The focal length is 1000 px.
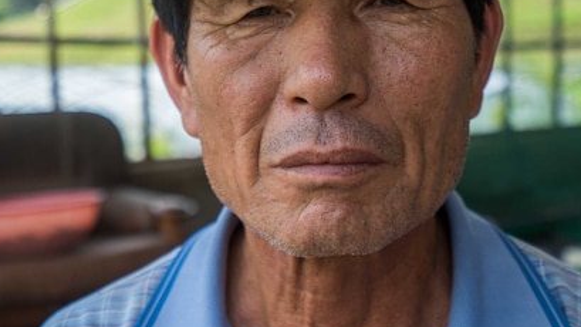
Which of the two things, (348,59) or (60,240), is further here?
(60,240)

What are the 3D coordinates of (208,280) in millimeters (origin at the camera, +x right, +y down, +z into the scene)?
(-81, 115, 1002)

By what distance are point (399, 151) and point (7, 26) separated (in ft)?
13.4

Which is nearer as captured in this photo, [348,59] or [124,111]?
[348,59]

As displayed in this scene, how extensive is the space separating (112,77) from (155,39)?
3.96 m

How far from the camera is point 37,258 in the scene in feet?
12.4

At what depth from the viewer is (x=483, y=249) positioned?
999 mm

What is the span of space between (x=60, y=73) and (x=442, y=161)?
4088 mm

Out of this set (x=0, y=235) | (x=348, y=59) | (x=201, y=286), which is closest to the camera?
(x=348, y=59)

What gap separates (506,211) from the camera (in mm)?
4720

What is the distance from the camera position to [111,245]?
396 cm

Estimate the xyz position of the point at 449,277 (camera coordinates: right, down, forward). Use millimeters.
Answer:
(162, 116, 1029)

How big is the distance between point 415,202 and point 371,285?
142 mm

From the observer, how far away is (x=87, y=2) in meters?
4.79

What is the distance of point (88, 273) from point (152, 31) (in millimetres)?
2922

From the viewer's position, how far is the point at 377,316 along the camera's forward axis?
1.00 metres

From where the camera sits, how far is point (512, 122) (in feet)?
15.7

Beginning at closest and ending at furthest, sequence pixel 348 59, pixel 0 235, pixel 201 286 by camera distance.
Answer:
pixel 348 59 < pixel 201 286 < pixel 0 235

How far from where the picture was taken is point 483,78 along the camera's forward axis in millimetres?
998

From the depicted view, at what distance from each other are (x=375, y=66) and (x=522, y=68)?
4123 millimetres

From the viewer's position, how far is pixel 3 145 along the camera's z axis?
14.2 ft

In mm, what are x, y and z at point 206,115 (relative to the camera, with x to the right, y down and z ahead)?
(-76, -43, 914)

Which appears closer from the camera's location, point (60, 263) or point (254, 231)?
point (254, 231)
